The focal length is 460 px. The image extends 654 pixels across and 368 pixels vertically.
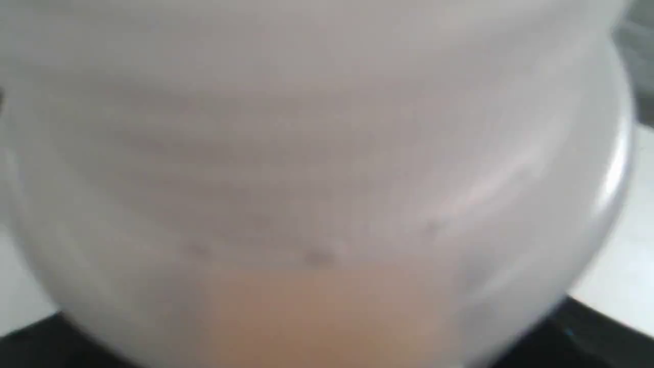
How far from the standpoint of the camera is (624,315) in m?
0.37

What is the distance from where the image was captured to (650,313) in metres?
0.38

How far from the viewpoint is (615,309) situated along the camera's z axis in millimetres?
374
